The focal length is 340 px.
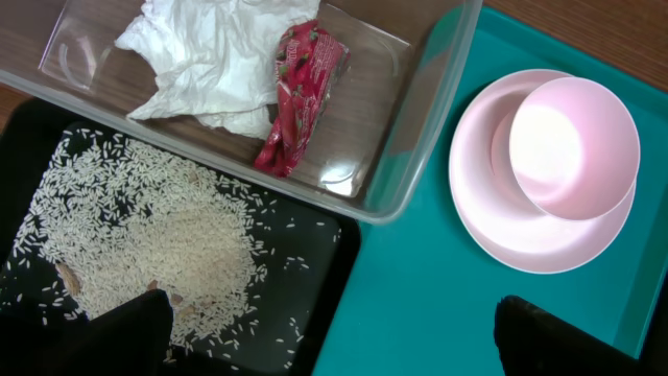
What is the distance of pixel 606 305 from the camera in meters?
0.333

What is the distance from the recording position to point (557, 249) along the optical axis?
12.67 inches

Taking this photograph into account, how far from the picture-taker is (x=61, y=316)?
27.7cm

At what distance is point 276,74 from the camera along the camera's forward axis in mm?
275

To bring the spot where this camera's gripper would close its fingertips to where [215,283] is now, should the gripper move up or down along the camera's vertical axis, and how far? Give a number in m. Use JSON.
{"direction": "down", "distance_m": 0.047}

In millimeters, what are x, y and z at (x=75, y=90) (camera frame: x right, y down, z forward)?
(-218, -83, 282)

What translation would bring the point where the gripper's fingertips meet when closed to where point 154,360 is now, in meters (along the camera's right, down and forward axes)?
(-0.046, 0.011, -0.009)

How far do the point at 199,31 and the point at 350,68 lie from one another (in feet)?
0.418

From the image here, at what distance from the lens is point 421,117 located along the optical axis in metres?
0.235

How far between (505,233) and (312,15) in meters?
0.261

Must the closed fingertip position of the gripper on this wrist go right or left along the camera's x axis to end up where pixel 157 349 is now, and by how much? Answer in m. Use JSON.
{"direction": "left", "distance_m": 0.046}

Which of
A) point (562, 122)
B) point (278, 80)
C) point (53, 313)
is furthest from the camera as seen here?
point (562, 122)

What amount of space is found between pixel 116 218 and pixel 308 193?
182mm

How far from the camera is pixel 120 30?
28.6cm

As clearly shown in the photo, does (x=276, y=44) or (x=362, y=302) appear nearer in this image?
(x=276, y=44)

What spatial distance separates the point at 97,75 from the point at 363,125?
232 mm

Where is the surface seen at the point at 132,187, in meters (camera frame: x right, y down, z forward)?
(-0.171, -0.001, 0.283)

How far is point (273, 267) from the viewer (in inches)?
11.67

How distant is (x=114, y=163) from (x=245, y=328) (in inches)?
7.03

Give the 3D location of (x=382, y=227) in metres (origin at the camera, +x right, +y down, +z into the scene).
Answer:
(0.043, 0.035, 0.308)

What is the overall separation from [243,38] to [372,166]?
150 mm

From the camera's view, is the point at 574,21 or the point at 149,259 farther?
the point at 574,21

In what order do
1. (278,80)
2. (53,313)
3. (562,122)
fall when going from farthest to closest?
(562,122)
(53,313)
(278,80)

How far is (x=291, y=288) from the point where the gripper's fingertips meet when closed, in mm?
213

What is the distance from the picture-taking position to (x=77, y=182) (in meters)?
0.278

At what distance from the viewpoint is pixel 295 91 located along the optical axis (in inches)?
9.96
